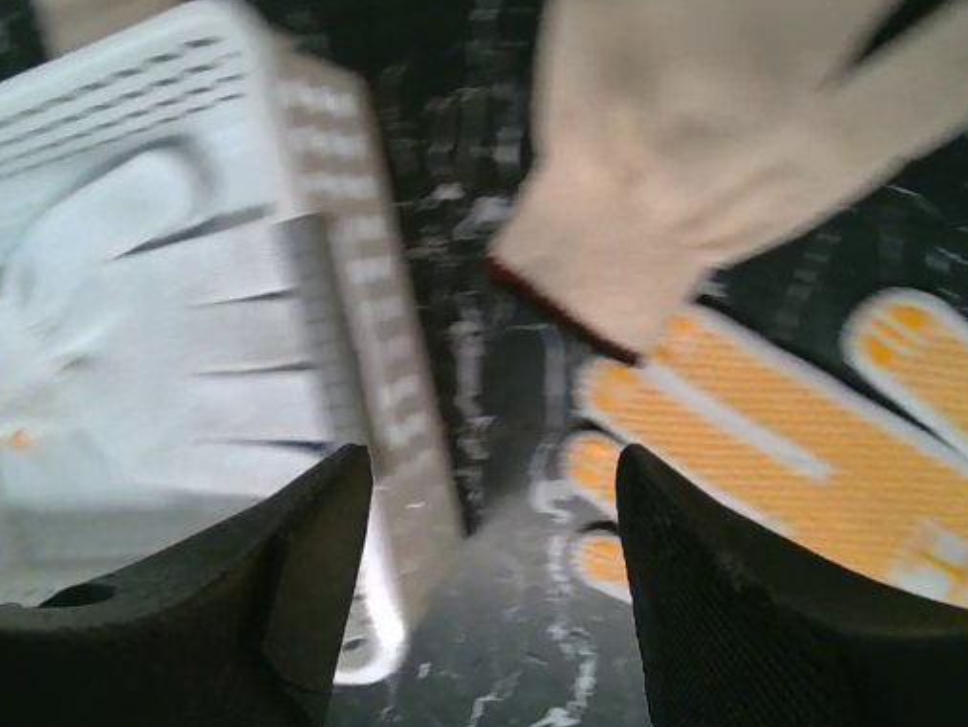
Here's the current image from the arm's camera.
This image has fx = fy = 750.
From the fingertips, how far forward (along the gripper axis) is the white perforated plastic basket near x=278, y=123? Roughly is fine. 0.10 meters.
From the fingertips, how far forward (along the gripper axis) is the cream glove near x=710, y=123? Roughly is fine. 0.13 meters.
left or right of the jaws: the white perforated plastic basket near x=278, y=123 Easy: left.
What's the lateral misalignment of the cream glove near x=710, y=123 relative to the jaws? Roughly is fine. I'd say 0.07 meters to the right.
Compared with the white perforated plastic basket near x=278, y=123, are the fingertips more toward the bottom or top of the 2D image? The fingertips are nearer the bottom of the 2D image than the white perforated plastic basket near x=278, y=123.
